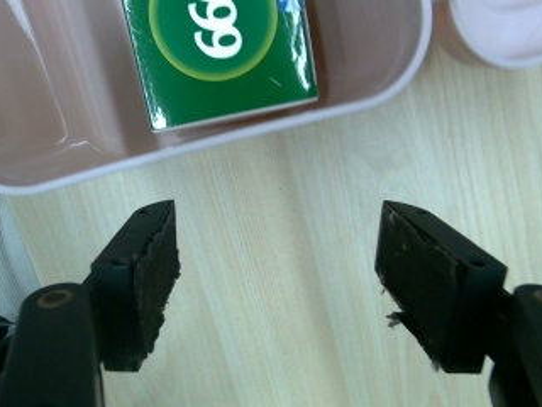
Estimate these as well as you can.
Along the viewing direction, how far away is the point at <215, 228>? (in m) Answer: 0.250
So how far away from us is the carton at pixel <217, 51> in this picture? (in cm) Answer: 15.6
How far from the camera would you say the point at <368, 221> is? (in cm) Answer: 26.1
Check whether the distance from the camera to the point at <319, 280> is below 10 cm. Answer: no
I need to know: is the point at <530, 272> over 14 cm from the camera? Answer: yes
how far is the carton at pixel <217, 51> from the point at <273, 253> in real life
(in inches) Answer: 5.7
